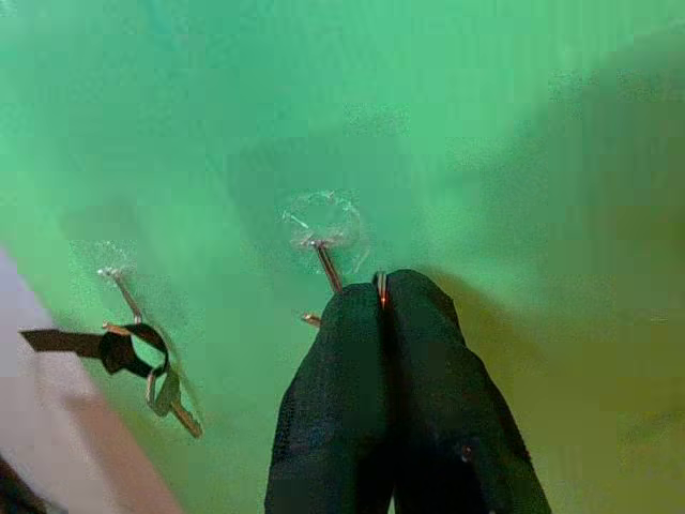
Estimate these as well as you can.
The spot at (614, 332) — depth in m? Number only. 0.091
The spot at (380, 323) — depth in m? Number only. 0.086
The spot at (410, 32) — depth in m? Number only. 0.082
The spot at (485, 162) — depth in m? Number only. 0.087
